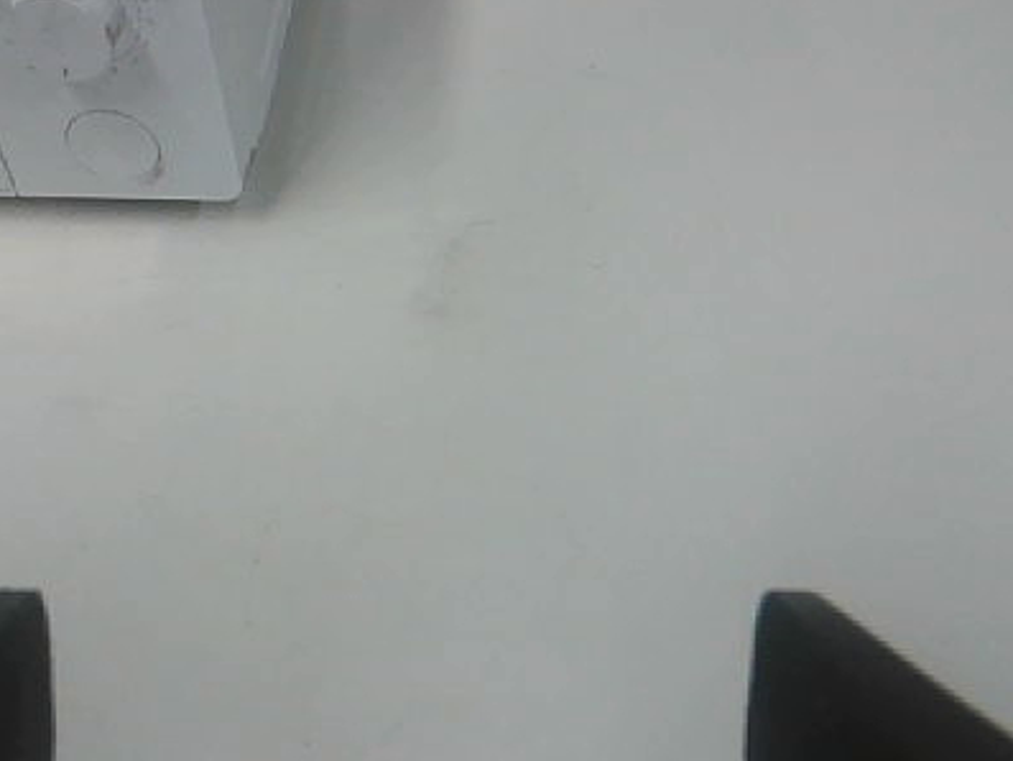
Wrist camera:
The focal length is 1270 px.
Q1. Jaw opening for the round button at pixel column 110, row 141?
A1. The round button at pixel column 110, row 141: about 3.5 cm.

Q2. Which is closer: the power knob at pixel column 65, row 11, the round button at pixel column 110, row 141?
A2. The nearer one is the power knob.

